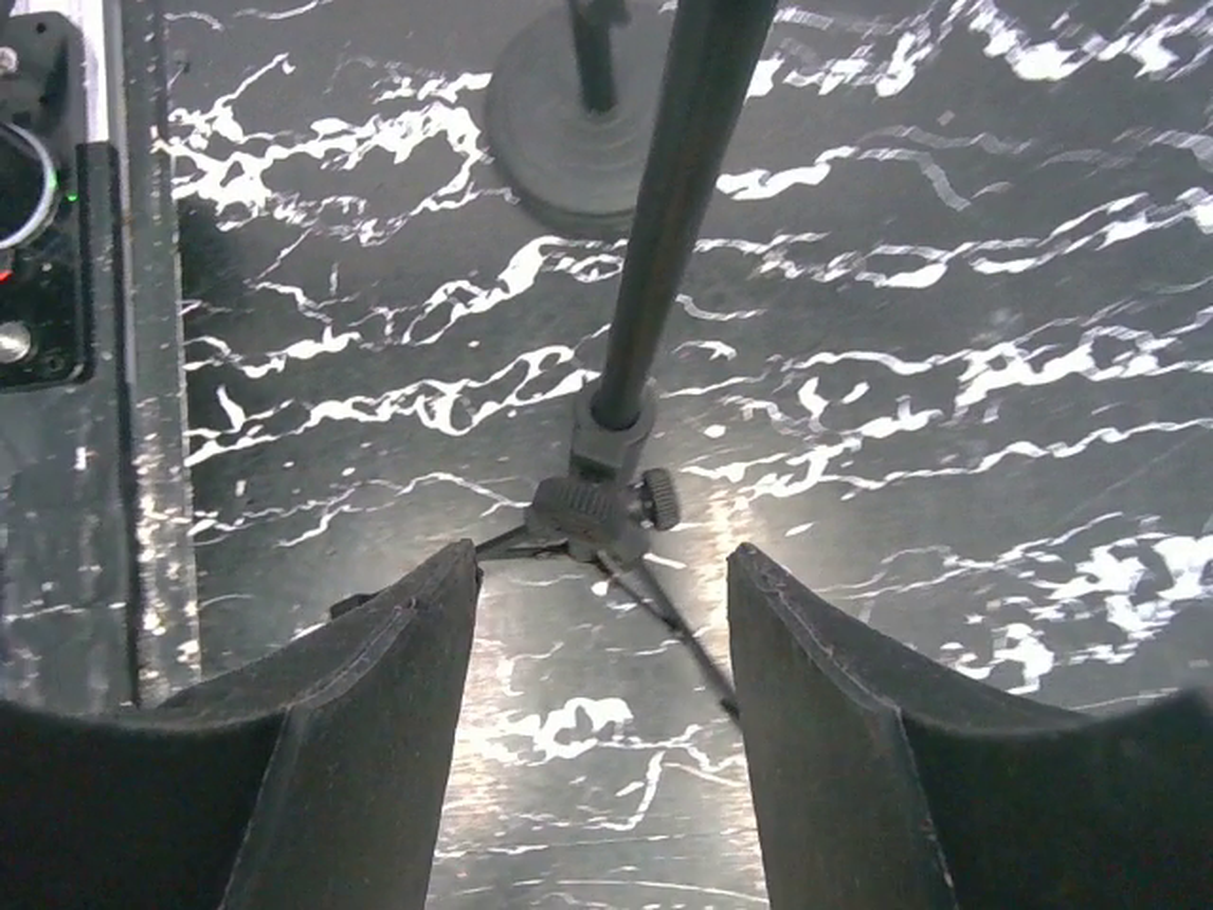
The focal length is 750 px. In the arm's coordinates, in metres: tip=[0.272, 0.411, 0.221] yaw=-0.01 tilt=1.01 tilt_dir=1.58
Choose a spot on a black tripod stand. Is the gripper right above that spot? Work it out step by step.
Black tripod stand: at (596, 516)
Going straight down, the gripper lands at: (619, 568)
Gap right in the picture ≈ -0.002 m
Gap up in the picture ≈ 0.011 m
Picture right, in the arm's axes = (cos(yaw), sin(yaw)) = (cos(-0.01), sin(-0.01)) = (1.000, -0.010)
Picture up, in the arm's axes = (-sin(yaw), cos(yaw)) = (0.010, 1.000)
Move = gap right * picture right + gap up * picture up = -0.002 * (1.000, -0.010) + 0.011 * (0.010, 1.000) = (-0.002, 0.011) m
Goal = tip + move = (0.272, 0.411) + (-0.002, 0.011) = (0.270, 0.422) m
Distance to move = sqrt((-0.002)^2 + 0.011^2) = 0.011 m
Lined up (within 0.02 m)? 0.011 < 0.02, so yes
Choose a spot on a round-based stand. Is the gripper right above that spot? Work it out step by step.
Round-based stand: at (571, 162)
Going straight down, the gripper lands at: (619, 568)
Gap right in the picture ≈ -0.021 m
Gap up in the picture ≈ 0.190 m
Picture right, in the arm's axes = (cos(yaw), sin(yaw)) = (cos(-0.01), sin(-0.01)) = (1.000, -0.010)
Picture up, in the arm's axes = (-sin(yaw), cos(yaw)) = (0.010, 1.000)
Move = gap right * picture right + gap up * picture up = -0.021 * (1.000, -0.010) + 0.190 * (0.010, 1.000) = (-0.019, 0.190) m
Goal = tip + move = (0.272, 0.411) + (-0.019, 0.190) = (0.253, 0.601) m
Distance to move = sqrt((-0.019)^2 + 0.190^2) = 0.191 m
Lined up (within 0.02 m)? 0.191 >= 0.02, so no
